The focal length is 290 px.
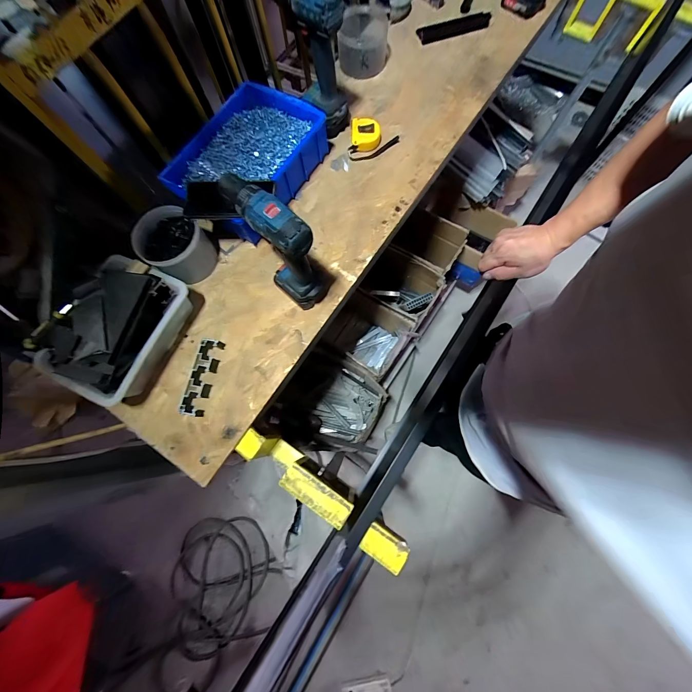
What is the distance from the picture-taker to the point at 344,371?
3.644ft

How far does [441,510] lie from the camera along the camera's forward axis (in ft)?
4.135

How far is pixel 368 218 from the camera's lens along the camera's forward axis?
60.4 cm

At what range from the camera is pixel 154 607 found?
3.801 feet

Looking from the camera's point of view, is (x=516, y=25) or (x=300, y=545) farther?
(x=300, y=545)

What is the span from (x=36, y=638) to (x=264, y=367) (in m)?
0.998

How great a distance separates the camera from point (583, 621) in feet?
3.960

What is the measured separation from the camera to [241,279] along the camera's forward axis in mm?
584

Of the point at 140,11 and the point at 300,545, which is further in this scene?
the point at 300,545

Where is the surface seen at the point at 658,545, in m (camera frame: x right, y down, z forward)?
(0.164, 0.105, 0.153)

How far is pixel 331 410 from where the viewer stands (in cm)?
106.8

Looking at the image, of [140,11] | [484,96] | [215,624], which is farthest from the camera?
[215,624]

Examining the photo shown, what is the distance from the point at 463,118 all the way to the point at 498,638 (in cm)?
180.7

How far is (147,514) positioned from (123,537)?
4.16 inches

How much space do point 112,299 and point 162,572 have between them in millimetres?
1298

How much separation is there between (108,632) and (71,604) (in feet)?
1.179

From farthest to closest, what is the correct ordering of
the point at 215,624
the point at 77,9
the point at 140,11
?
1. the point at 215,624
2. the point at 140,11
3. the point at 77,9

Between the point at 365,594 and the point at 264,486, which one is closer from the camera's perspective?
the point at 264,486

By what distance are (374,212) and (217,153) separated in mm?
341

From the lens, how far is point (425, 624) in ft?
3.998

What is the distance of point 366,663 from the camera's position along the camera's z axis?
3.813 feet

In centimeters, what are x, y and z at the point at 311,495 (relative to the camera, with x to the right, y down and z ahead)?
(-5.8, 25.1, 48.8)

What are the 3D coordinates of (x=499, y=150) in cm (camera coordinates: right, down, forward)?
(59.5, -75.5, 112.6)
